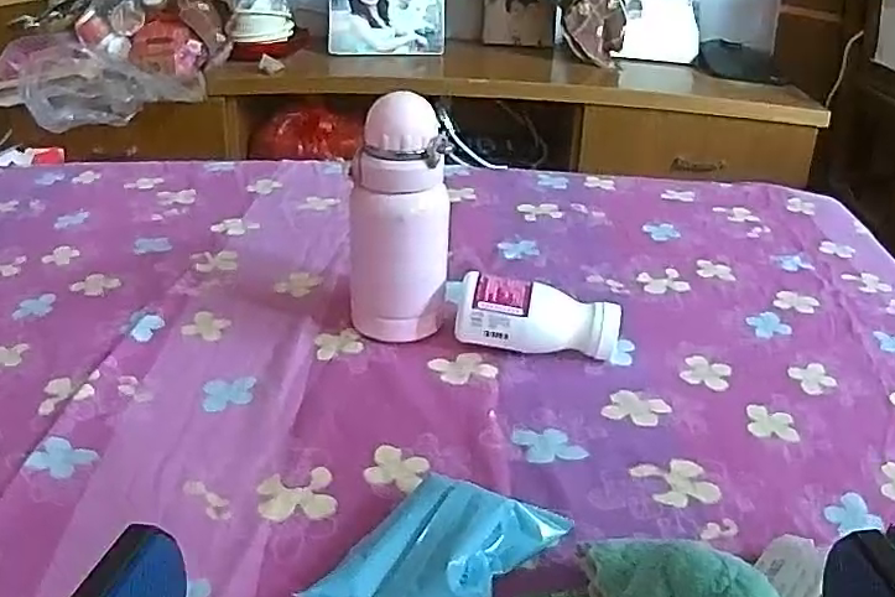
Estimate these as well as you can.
A list sorted from nearest to farthest from the camera puts the blue packet @ (422, 574) before the pink flask. Is that order correct or wrong?
=> correct
If the items were listed from top to bottom as they appear in the image, would the blue packet @ (422, 574) come before the pink flask?
=> no
